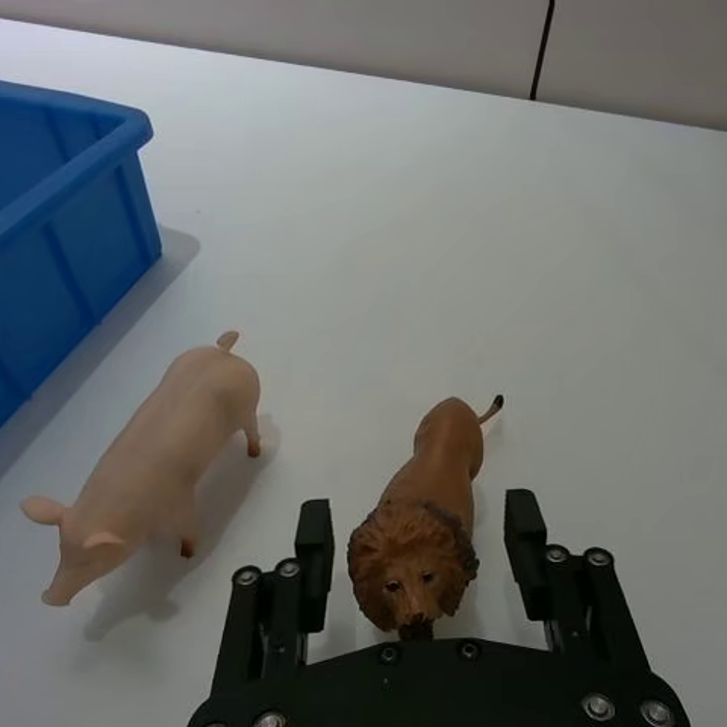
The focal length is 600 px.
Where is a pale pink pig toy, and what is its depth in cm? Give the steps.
Location: (137, 496)
Endpoints: (53, 580), (259, 386)
Apparent span = sqrt((259 - 53)**2 + (580 - 386)**2) = 283 px
Physical span ~ 8.2 cm
Depth = focal length * physical span / apparent span = 600 * 8.2 / 283 = 17.4 cm
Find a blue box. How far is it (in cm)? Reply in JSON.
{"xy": [38, 230], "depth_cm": 22.3}
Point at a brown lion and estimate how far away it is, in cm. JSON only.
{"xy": [412, 561], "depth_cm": 14.8}
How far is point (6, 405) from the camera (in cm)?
23.3
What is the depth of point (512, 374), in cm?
26.6
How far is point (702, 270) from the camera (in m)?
0.323
